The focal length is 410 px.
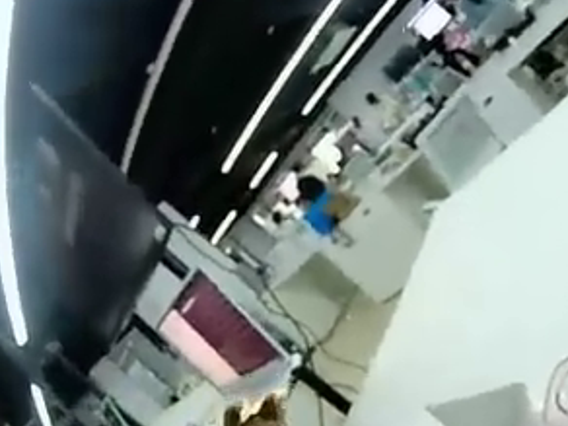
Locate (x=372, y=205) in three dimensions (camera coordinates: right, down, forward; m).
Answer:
(0.614, -0.061, 2.820)

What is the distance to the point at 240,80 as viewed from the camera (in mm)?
4619

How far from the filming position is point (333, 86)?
548.3cm

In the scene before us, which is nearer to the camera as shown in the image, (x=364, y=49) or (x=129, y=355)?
(x=129, y=355)

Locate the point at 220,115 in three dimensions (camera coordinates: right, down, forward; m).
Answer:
(-0.758, -1.198, 4.889)

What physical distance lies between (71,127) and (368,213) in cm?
246.3

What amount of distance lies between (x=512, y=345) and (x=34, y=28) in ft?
8.61

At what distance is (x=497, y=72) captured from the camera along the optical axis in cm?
223.5

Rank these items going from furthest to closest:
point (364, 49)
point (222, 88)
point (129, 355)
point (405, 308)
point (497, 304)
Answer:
point (364, 49)
point (129, 355)
point (222, 88)
point (405, 308)
point (497, 304)

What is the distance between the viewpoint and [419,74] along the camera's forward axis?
5.05 metres

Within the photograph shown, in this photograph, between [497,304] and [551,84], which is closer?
[497,304]

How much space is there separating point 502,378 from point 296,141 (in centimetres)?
509.8

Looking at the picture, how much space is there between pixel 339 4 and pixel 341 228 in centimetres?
323.4

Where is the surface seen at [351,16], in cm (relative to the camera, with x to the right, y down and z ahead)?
(92.2, -274.6, 519.1)

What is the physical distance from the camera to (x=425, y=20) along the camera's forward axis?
465.5cm

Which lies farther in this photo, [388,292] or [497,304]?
[388,292]

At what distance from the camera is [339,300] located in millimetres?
3902

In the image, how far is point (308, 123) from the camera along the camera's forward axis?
5.40 m

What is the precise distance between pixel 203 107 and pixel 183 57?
0.99 metres

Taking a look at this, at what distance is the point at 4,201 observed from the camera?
214.2 centimetres

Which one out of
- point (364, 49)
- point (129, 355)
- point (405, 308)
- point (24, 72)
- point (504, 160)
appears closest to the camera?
point (405, 308)

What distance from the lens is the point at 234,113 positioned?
16.717 feet

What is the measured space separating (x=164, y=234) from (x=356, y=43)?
5410 mm
